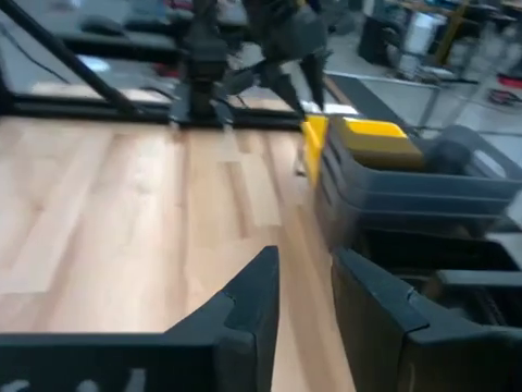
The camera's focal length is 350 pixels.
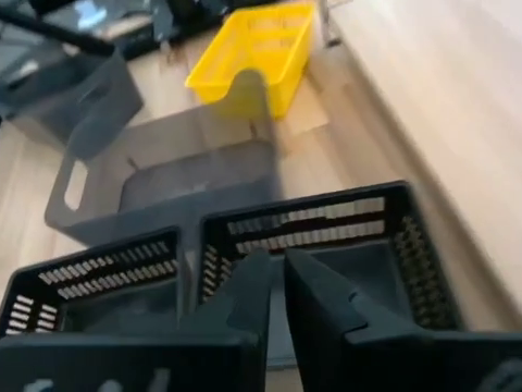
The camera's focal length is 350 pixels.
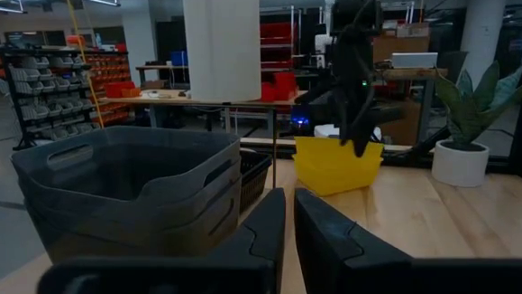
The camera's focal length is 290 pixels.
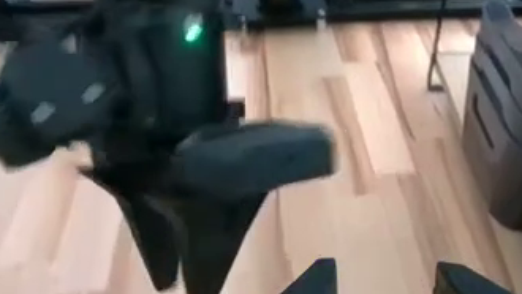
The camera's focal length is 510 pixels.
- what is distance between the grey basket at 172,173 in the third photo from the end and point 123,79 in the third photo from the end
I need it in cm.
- Approx. 15.5 cm.
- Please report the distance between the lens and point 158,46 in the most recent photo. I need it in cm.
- Approx. 20.8 cm.
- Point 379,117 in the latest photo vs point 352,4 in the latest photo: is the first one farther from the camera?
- No.
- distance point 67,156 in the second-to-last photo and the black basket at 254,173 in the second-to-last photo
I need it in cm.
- Approx. 24.4 cm.
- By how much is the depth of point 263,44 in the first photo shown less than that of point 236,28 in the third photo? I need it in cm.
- 19.4 cm.
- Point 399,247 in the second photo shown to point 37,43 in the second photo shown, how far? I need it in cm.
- Approx. 57.3 cm.
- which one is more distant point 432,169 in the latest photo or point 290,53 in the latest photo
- Point 290,53 in the latest photo.
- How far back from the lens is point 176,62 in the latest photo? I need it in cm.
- Approx. 20.8 cm.
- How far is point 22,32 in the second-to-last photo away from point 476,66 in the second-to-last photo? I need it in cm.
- Approx. 623.3 cm.
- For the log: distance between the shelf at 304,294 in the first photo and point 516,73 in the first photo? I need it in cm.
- Approx. 493.3 cm.
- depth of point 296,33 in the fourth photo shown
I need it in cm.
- Approx. 70.3 cm.
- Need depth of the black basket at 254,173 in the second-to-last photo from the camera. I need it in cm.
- Approx. 44.0 cm.
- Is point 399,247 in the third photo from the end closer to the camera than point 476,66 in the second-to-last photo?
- Yes.
